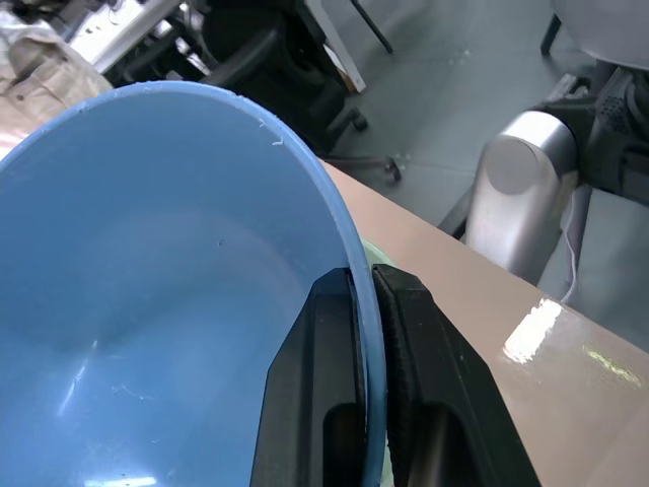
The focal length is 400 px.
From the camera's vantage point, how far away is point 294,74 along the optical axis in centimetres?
89.0

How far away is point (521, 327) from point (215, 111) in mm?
182

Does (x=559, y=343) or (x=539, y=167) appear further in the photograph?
(x=539, y=167)

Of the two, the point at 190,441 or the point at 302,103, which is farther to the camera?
the point at 302,103

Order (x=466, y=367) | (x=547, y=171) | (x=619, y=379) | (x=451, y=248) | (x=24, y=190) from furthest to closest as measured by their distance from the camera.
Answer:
(x=547, y=171) → (x=451, y=248) → (x=619, y=379) → (x=24, y=190) → (x=466, y=367)

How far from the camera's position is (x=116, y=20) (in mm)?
1047

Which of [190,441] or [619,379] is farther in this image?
[619,379]

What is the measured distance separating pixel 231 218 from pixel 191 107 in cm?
3.9

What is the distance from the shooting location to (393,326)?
68 mm

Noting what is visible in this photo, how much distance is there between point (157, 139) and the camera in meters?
0.11

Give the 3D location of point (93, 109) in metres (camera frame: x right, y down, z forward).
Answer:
(-0.059, -0.035, 0.102)

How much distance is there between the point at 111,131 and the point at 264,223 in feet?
0.16

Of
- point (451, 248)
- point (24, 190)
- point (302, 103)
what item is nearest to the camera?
point (24, 190)

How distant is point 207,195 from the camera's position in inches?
4.83

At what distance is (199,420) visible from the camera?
12.5cm

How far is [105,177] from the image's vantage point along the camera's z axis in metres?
0.12

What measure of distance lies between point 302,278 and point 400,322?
0.05 m

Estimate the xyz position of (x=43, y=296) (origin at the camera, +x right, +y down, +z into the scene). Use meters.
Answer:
(-0.100, 0.019, 0.141)

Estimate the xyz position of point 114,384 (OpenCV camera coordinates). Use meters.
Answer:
(-0.071, 0.047, 0.135)

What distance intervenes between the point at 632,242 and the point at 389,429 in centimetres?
98.0

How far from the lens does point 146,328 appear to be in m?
0.14

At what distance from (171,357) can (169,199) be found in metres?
0.05

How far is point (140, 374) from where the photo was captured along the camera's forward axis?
0.13 metres
